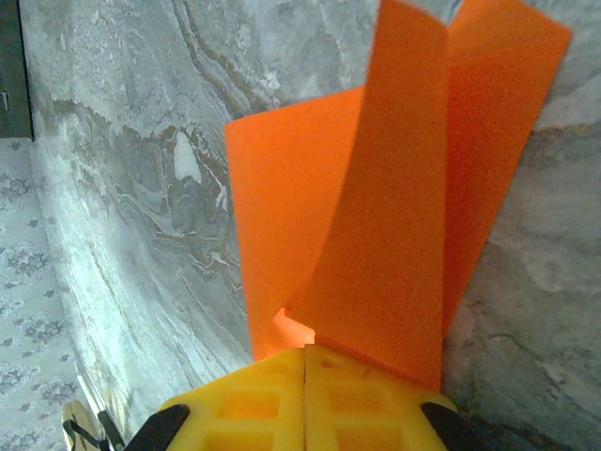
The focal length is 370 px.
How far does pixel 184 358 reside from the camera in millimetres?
178

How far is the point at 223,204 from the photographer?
116 mm

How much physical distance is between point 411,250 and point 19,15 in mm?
435

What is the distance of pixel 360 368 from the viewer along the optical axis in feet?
0.253

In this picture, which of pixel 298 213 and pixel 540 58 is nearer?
pixel 540 58

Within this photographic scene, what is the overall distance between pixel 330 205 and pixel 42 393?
2.390ft

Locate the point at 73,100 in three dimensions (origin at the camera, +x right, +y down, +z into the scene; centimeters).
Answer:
(-15.3, -8.5, 24.4)

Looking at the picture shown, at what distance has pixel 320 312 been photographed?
2.98 inches

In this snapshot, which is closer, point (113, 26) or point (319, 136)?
point (319, 136)

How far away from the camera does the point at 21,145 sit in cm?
52.4

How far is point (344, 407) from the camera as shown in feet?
0.226

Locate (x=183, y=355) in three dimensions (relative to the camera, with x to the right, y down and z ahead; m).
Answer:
(-0.058, 0.063, 0.178)

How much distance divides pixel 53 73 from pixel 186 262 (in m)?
0.231

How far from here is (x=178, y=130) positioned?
0.130 meters

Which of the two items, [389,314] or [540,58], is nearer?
[540,58]

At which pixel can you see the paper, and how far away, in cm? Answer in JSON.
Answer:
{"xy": [376, 225], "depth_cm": 6.3}

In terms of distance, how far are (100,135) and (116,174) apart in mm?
30

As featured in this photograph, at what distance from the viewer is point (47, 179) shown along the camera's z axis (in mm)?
429
